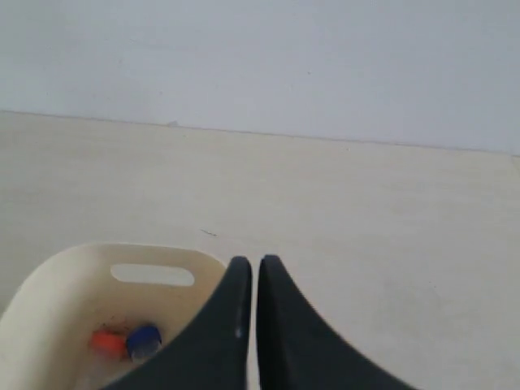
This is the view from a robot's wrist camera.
I'm aiming for the orange cap @ (106,340): left or right from here?
A. left
B. right
=> A
Relative to the gripper, how far over to the left or right is the blue cap @ (144,340)?
A. 11.3 cm to the left
B. 11.3 cm to the right
=> A
Along the approach axis only, how far from the fingertips to the blue cap @ (144,340)?
A. 9.1 cm
B. 14.4 cm
C. 22.6 cm
D. 35.5 cm
=> C
wrist view, how much up or down to line the jaws with the blue cap @ (144,340)?
A. 22.3 cm up
B. 22.3 cm down
=> B
depth from camera for the orange cap @ (106,340)
A. 40.5 cm
B. 26.2 cm
=> A
